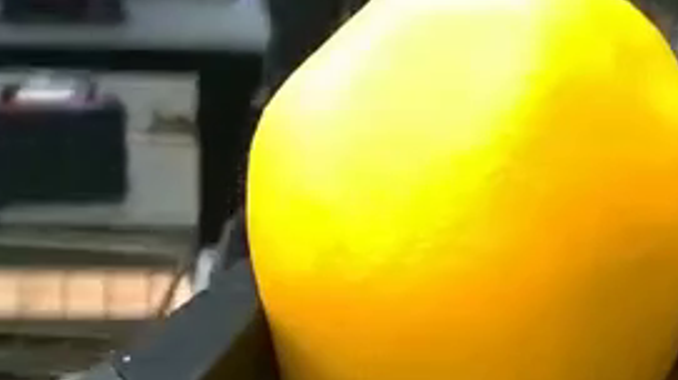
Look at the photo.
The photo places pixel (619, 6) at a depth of 0.08 m.
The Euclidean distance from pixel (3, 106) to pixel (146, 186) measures 0.63 m.
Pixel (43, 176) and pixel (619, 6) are 3.33 m apart.
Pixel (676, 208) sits 0.08 m from the camera.
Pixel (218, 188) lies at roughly 1.20 m from the camera.
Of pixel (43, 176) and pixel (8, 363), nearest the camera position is pixel (8, 363).
